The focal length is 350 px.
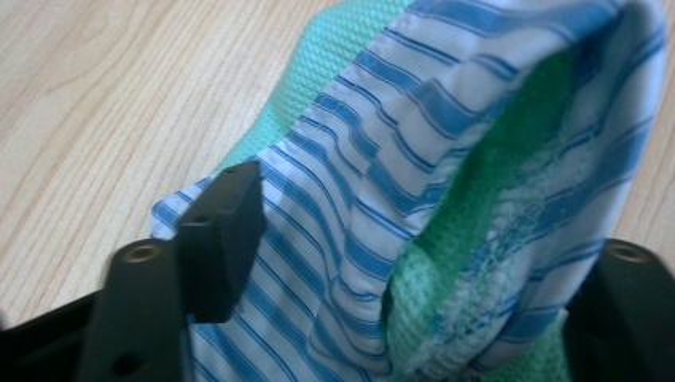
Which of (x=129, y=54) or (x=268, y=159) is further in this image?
(x=129, y=54)

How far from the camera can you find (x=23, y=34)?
0.144 m

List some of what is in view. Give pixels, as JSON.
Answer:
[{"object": "cloth", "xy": [413, 159]}]

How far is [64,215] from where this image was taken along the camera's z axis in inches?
4.93

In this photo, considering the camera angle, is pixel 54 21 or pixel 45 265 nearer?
pixel 45 265

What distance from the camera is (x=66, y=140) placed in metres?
0.133

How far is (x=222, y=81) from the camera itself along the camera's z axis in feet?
0.450

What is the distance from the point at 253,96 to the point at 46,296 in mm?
102

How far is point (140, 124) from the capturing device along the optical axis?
0.134 meters

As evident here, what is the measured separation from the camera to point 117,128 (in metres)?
0.134

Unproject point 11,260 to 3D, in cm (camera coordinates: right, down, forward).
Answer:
(-11.6, 2.4, 12.2)

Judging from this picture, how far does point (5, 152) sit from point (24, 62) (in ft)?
0.126

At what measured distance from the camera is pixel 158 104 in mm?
136

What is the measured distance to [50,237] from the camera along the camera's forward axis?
0.123 meters

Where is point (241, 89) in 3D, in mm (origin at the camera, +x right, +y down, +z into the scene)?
(-38, -40, 136)
